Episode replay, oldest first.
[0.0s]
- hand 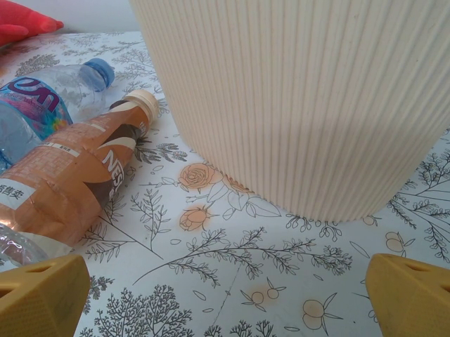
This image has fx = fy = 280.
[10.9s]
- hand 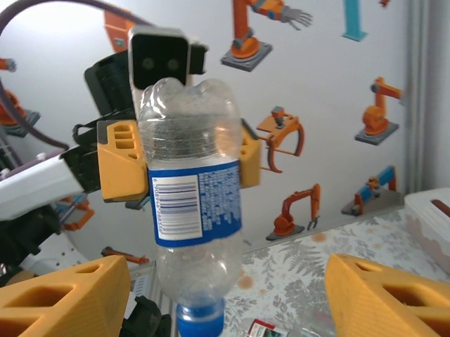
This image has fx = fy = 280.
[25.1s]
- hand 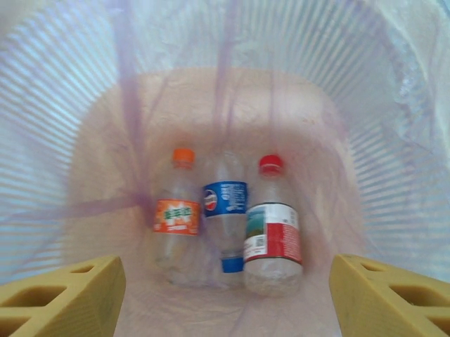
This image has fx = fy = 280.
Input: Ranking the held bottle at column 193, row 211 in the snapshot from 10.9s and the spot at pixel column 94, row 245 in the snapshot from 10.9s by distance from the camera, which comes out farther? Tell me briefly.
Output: The spot at pixel column 94, row 245 in the snapshot from 10.9s, by depth.
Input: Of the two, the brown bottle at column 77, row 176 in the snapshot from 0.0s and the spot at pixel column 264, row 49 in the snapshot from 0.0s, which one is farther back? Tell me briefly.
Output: I'd go with the brown bottle at column 77, row 176 in the snapshot from 0.0s.
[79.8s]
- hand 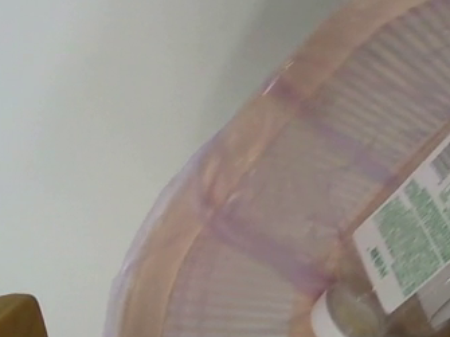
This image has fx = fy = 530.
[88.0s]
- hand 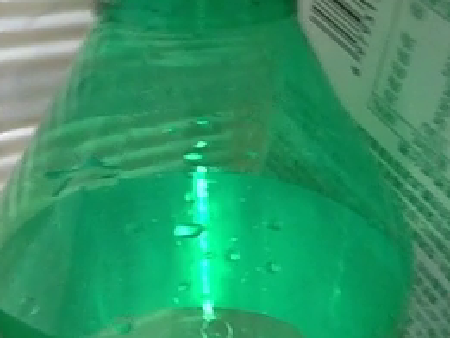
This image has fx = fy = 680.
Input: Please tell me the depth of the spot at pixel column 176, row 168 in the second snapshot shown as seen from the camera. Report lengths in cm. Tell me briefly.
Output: The depth is 14 centimetres.
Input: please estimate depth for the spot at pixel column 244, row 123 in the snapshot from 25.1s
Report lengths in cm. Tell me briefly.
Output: Maybe 33 centimetres.
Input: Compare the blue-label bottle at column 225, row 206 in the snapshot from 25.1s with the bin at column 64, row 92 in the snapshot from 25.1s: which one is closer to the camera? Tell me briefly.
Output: I'd say the bin.
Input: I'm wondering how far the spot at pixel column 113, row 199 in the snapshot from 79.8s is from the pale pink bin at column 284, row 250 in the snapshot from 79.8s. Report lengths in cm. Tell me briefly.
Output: Straight line: 29 centimetres.
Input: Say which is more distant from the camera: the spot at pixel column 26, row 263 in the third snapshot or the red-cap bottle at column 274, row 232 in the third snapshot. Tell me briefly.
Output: The more distant is the red-cap bottle at column 274, row 232 in the third snapshot.
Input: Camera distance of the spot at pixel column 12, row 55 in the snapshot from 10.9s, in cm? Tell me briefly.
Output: Depth: 60 centimetres.
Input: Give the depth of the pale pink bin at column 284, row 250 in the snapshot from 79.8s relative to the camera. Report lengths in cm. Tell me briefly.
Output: The depth is 28 centimetres.
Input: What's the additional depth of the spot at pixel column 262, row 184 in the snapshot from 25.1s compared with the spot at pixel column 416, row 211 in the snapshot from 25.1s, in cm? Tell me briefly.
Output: By about 22 centimetres.
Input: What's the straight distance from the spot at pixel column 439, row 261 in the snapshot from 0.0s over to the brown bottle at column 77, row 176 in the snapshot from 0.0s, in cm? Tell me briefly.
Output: About 22 centimetres, straight-line.
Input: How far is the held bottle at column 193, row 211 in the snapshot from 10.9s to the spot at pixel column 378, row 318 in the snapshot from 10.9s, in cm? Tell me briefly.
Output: It comes to 10 centimetres.
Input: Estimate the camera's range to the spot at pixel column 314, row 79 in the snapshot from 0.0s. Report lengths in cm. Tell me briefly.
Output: Depth: 11 centimetres.
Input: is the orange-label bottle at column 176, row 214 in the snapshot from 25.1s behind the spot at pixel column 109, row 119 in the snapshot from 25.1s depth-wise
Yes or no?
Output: yes
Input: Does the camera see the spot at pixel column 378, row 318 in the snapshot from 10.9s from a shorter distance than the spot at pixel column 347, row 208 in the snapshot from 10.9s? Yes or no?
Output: yes
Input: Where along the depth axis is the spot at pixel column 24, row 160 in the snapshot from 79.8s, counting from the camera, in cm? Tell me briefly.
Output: 46 centimetres from the camera.
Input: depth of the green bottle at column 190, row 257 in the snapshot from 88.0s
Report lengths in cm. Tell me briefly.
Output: Its depth is about 8 centimetres.
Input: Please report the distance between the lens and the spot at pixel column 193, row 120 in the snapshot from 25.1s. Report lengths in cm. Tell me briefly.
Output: It's about 32 centimetres away.
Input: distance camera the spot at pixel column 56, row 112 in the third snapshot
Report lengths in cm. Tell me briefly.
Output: Depth: 19 centimetres.
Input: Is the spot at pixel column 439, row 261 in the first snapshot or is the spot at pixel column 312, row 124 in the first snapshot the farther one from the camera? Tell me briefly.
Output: That's the spot at pixel column 439, row 261 in the first snapshot.
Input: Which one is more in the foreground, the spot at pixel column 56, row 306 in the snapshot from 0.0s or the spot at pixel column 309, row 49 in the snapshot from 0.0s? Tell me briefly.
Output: Looks like the spot at pixel column 56, row 306 in the snapshot from 0.0s.
